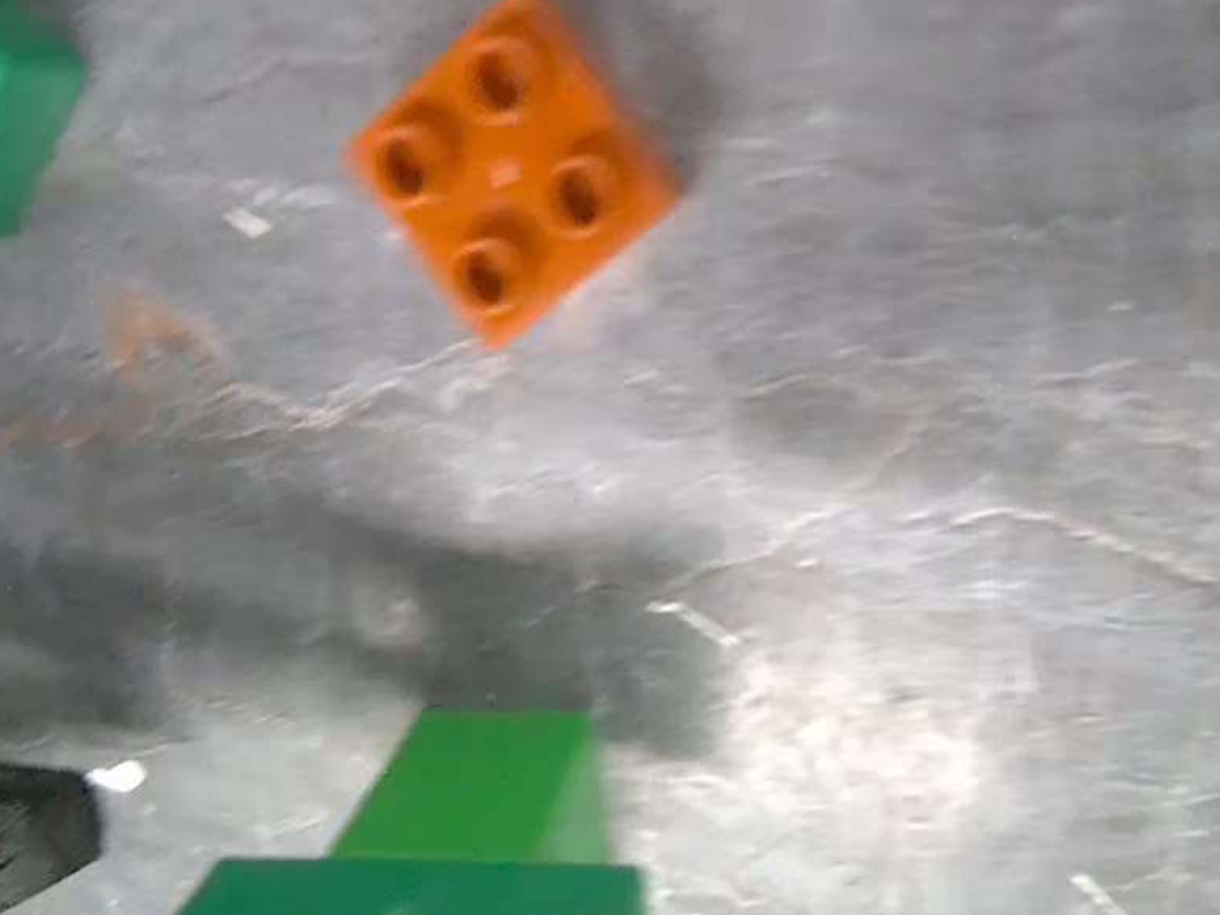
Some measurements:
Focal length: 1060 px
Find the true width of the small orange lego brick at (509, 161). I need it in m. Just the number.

0.032

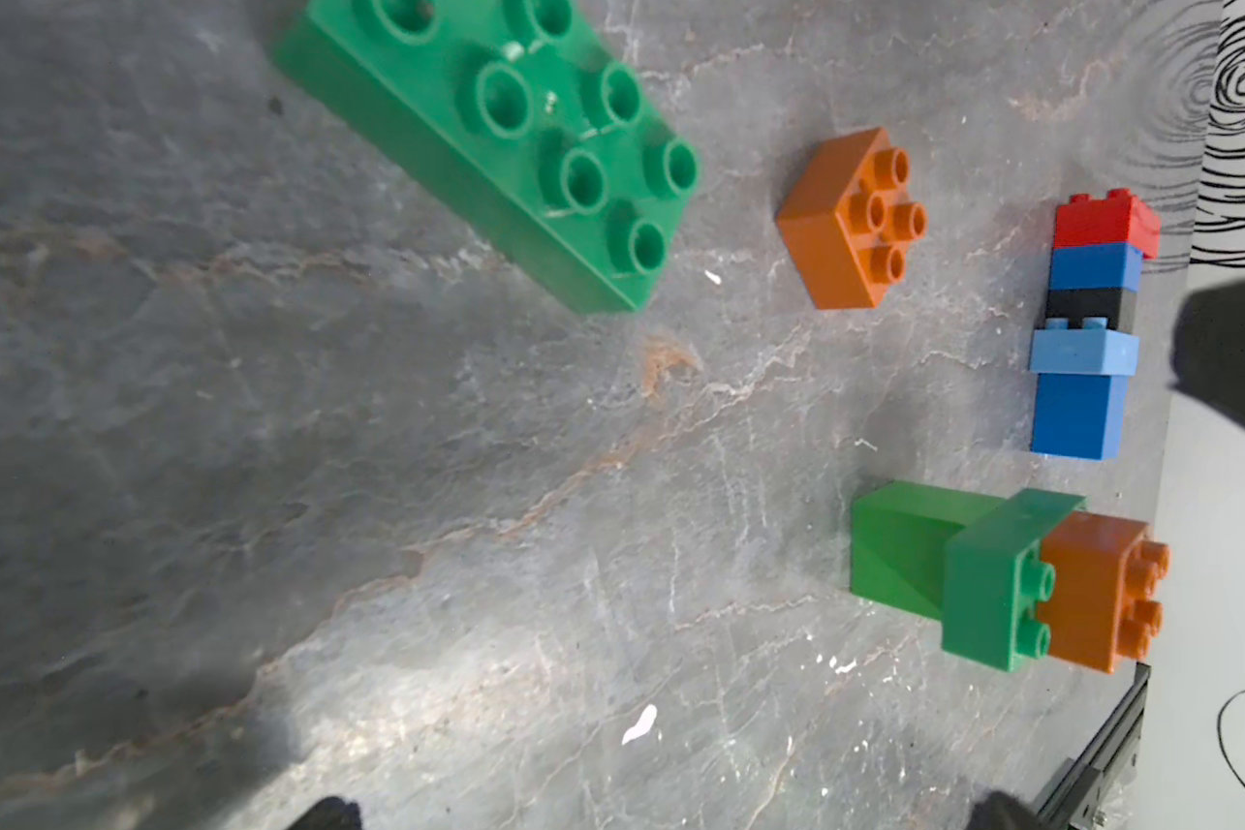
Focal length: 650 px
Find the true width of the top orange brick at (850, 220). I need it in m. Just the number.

0.039

